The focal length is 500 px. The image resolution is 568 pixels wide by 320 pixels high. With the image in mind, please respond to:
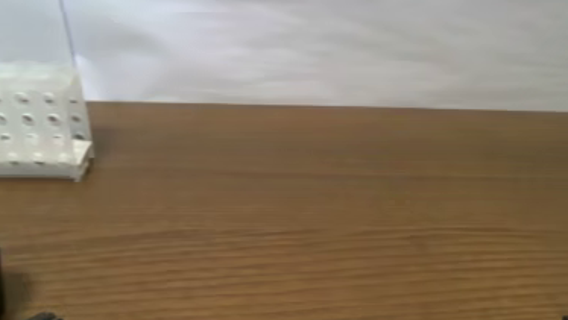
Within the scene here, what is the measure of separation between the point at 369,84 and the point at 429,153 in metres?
0.139

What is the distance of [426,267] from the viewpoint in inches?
14.60

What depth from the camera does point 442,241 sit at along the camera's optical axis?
0.400 m

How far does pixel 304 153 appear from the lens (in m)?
0.525

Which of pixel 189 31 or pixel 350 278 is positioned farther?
pixel 189 31

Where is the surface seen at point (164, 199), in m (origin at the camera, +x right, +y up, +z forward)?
(-0.104, -0.035, 0.444)

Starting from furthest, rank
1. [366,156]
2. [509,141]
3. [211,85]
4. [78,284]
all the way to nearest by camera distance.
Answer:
[211,85] → [509,141] → [366,156] → [78,284]

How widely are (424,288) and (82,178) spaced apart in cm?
32.1

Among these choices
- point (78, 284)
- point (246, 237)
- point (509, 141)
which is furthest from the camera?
point (509, 141)

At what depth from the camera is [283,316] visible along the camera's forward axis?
32.4cm

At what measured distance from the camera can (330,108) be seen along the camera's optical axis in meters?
0.631

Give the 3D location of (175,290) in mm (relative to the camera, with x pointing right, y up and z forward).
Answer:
(-75, -91, 343)

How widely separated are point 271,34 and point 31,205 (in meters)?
0.320

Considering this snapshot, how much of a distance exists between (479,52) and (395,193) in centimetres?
25.8

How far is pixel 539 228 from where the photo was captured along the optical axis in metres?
0.422

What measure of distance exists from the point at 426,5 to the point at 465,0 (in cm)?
4.7

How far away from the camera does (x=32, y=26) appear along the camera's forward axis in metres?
0.582

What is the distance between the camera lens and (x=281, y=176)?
19.01 inches

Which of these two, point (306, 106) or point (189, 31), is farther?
point (306, 106)

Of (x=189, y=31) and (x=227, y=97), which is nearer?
(x=189, y=31)

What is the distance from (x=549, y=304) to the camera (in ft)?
1.113

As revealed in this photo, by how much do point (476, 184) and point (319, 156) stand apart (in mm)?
160

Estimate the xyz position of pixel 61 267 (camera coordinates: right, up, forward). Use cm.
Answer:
(-16.0, -7.8, 36.1)
